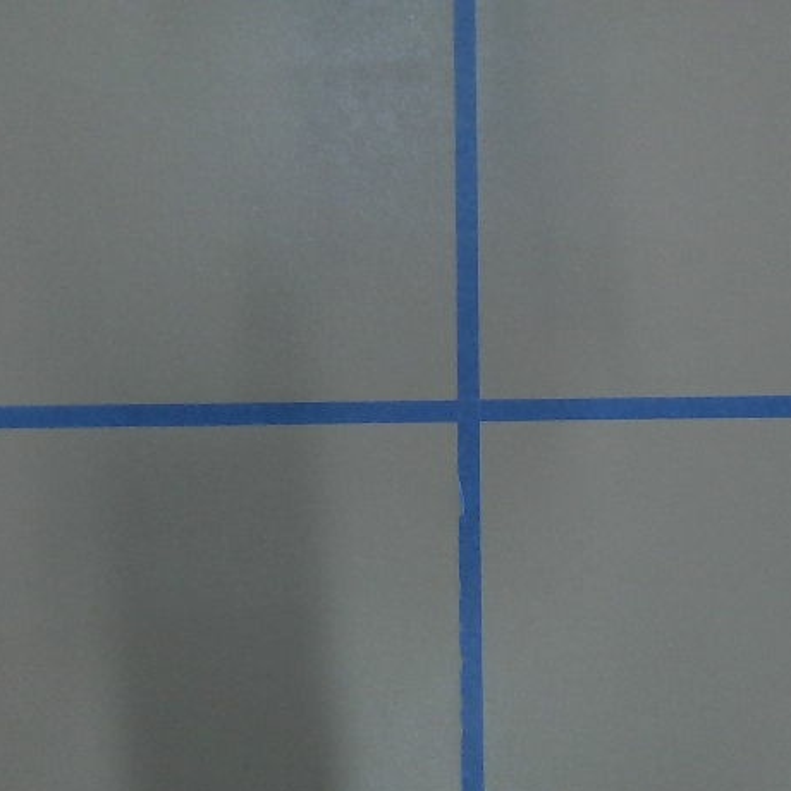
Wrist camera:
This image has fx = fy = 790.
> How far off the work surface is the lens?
The camera is at 13.9 inches.
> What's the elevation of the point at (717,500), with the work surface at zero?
It's 0.0 inches up.
